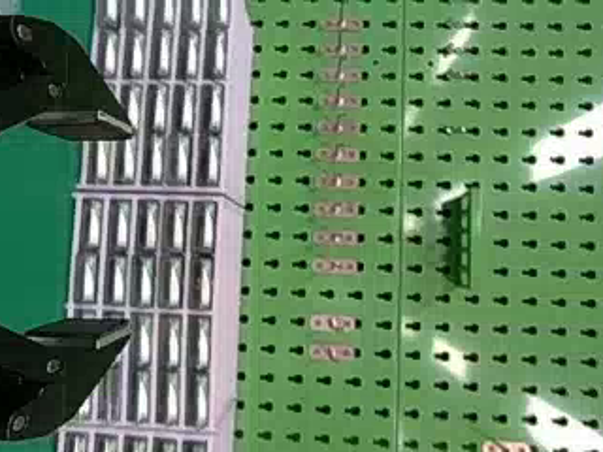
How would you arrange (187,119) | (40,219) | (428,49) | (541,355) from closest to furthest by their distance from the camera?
(40,219) → (187,119) → (541,355) → (428,49)

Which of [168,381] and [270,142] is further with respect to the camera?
[270,142]

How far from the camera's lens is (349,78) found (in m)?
0.75

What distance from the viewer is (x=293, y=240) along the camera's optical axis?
2.382 feet

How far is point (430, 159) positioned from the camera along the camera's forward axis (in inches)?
28.51

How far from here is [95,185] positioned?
596mm

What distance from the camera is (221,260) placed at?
591mm

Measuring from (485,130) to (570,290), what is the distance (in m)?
0.31

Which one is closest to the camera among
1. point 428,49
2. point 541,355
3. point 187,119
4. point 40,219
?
point 40,219

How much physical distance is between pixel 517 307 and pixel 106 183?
0.69 m

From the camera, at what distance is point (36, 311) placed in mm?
526

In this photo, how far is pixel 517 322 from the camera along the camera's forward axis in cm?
69.0

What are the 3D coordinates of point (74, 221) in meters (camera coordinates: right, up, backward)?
(-0.330, 0.007, -0.591)

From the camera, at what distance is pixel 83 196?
0.59 m

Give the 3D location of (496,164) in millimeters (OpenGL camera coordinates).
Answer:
(345, 109, -715)

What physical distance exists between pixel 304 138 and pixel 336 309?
1.025 ft

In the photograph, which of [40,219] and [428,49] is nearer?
[40,219]

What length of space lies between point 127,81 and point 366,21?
44.4 cm

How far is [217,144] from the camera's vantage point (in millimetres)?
587

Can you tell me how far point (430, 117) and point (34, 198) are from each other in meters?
0.63

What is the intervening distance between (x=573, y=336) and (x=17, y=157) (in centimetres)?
87.3

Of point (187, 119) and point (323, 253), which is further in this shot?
point (323, 253)

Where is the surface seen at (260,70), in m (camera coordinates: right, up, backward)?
(-0.075, 0.289, -0.759)
